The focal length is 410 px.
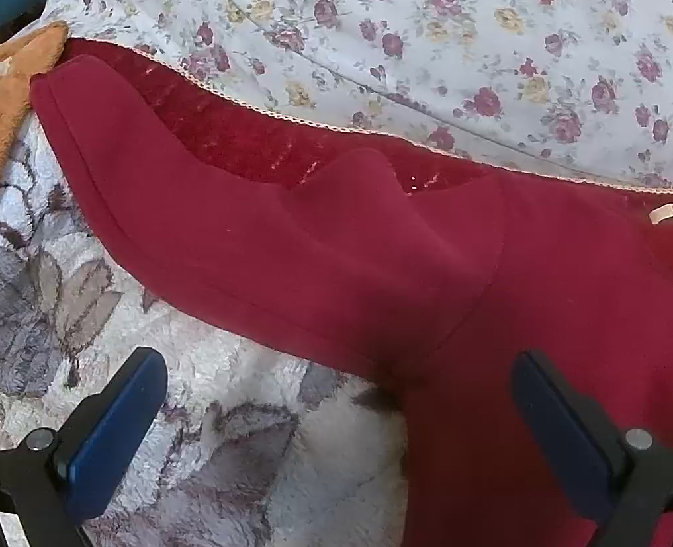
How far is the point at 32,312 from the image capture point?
0.228m

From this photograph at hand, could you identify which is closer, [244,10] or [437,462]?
[437,462]

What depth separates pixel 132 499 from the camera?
15.0 cm

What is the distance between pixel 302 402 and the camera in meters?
0.182

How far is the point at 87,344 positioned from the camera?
0.218m

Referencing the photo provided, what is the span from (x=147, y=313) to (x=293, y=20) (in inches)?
11.18

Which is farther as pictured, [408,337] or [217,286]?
[217,286]

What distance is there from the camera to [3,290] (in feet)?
0.681

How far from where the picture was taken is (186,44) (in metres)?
0.359

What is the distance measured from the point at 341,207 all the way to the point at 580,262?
15.2 cm

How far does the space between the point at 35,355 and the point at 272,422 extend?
177 millimetres

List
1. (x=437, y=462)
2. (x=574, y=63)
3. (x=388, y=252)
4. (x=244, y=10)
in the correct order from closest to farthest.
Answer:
(x=437, y=462)
(x=388, y=252)
(x=574, y=63)
(x=244, y=10)

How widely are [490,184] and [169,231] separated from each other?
0.742 feet

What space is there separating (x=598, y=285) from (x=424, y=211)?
12.2 centimetres

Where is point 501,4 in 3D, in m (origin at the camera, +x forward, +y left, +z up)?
(0.272, -0.144, 0.227)

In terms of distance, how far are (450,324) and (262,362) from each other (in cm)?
9.1

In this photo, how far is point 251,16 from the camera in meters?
0.328

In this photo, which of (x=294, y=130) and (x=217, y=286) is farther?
(x=294, y=130)

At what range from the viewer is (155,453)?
0.166 m

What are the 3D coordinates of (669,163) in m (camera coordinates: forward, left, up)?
(0.279, -0.316, 0.094)

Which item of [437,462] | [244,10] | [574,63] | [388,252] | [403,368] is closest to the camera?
[437,462]

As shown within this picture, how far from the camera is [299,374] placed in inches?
7.51

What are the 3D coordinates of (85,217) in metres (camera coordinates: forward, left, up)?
(0.254, 0.184, 0.036)
